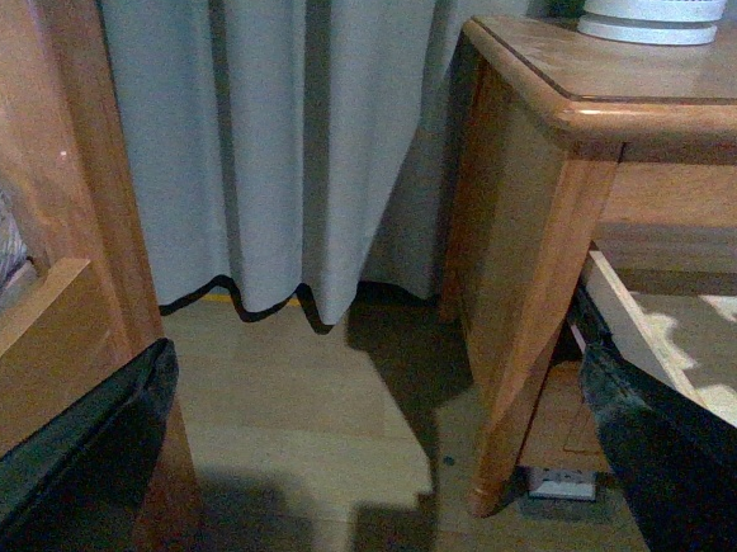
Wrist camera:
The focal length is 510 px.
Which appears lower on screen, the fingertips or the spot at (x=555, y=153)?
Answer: the fingertips
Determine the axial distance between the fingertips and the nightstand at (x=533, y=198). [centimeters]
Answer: 30.6 centimeters
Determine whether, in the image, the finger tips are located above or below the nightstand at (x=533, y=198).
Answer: below
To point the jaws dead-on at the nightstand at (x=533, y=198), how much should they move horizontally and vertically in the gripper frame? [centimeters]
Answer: right 15.9 centimeters, down 9.9 centimeters
